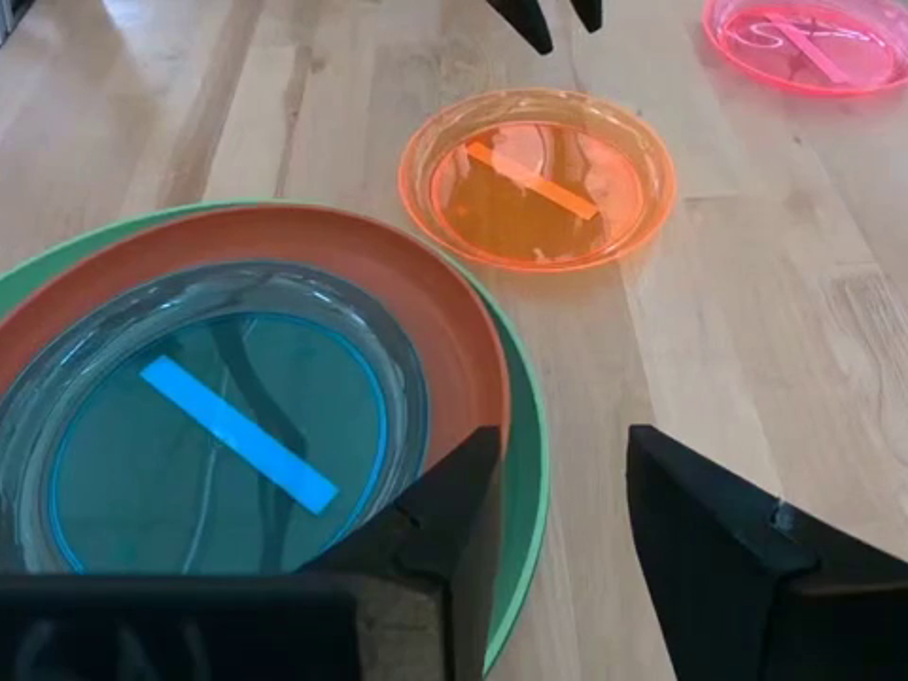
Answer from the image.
How deep is the red-orange plate near (441, 303) relative to the fingertips, in the gripper's pointing direction, in inches? Digits only. 5.6
how far in front of the tool tip is the cyan plate near (216, 436), along the approach
[inches] Digits only. 4.3
The gripper needs to line up with the red-orange plate near (441, 303); what side-to-side move does that take, in inches? left by 1.4
Relative to the gripper, how far over to the left or right is the cyan plate near (216, 436), in inches? left by 4.7
